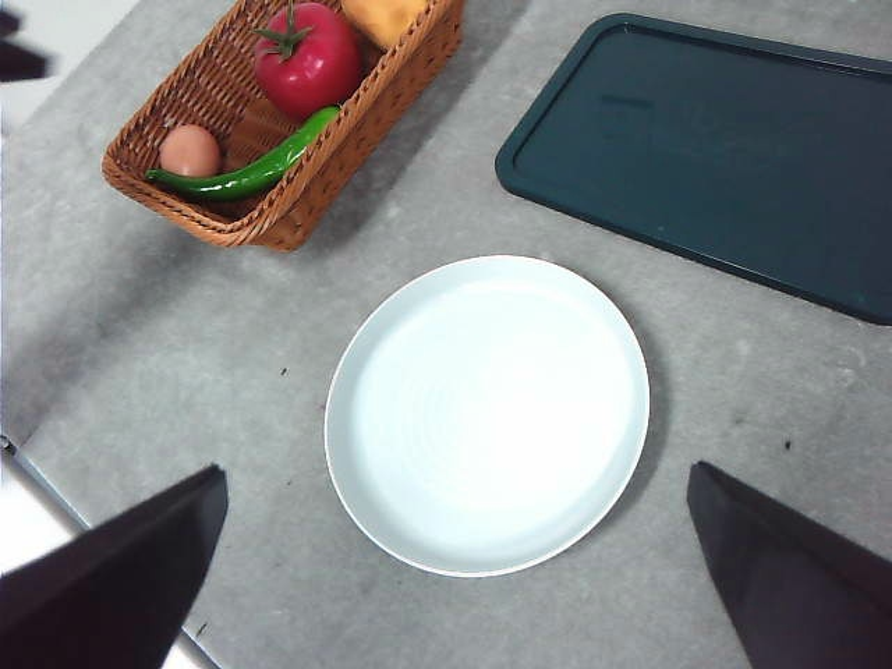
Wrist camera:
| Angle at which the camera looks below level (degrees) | 57 degrees |
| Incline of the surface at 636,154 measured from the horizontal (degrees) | 1 degree |
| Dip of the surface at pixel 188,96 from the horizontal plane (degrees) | 82 degrees |
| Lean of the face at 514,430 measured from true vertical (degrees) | 90 degrees |
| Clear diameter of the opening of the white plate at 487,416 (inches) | 7.0in |
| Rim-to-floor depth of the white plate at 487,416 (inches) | 0.5in |
